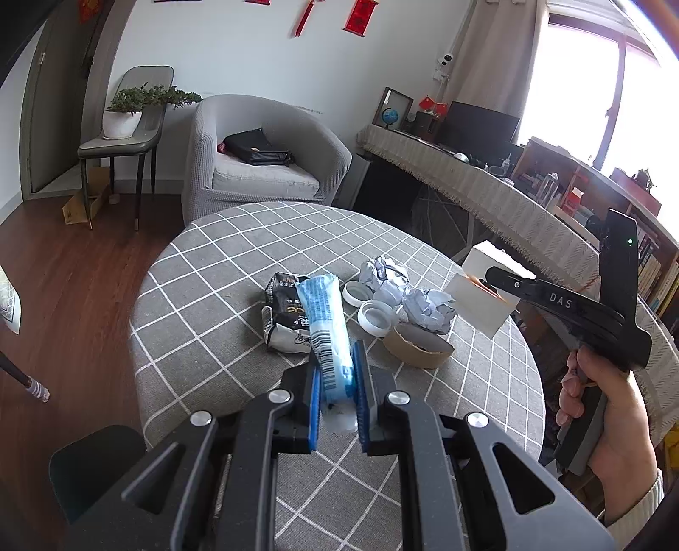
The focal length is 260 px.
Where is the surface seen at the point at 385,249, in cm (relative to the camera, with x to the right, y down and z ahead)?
(7.2, -4.8, 38.8)

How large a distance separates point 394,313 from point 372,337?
43 mm

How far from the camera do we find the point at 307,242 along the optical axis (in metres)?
0.33

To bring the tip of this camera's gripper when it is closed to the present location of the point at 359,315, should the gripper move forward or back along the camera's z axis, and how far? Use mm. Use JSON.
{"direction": "forward", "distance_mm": 110}

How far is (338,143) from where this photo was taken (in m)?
1.09

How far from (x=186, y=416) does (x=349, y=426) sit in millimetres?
99

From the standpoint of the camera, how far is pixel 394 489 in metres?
0.12

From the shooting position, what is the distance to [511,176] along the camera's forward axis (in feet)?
3.14

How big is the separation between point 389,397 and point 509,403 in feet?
0.75

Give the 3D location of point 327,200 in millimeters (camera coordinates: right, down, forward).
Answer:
(-46, -377, 1186)

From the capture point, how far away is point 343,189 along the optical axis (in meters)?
1.70

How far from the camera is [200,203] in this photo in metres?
0.89

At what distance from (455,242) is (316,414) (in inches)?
62.28

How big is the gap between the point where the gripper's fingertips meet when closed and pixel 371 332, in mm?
110

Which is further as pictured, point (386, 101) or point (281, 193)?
point (386, 101)

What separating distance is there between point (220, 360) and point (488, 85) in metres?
1.92

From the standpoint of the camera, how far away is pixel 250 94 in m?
1.16

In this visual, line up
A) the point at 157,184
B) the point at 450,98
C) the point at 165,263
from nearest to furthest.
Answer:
the point at 165,263, the point at 157,184, the point at 450,98

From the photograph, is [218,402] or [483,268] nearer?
[218,402]

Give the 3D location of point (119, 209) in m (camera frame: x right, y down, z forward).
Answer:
(-1.237, -0.409, 1.055)

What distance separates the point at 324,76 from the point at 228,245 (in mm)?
1545

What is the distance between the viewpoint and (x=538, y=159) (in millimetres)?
867

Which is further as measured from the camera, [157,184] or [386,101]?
[386,101]

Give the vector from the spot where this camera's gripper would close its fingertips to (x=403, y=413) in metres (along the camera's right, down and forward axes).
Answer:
(0.021, 0.006, -0.059)

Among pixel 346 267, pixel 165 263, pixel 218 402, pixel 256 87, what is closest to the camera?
pixel 218 402

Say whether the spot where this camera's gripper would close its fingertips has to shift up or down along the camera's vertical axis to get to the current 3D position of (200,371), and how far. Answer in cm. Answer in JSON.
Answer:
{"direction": "down", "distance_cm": 2.5}

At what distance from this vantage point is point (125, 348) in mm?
572
